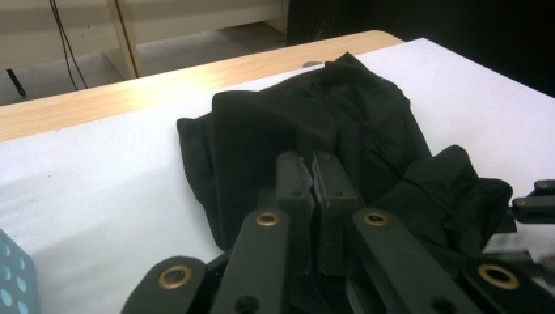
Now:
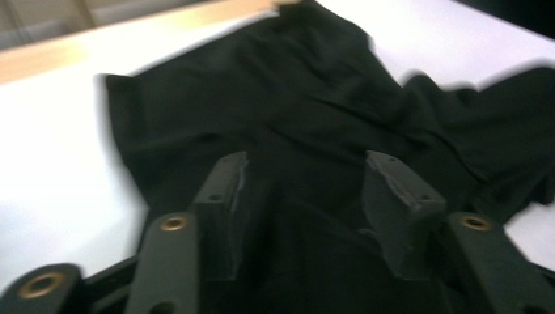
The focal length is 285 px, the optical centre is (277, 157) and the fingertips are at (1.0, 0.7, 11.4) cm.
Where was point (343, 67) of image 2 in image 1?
[388, 127]
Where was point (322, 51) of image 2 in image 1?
[365, 110]
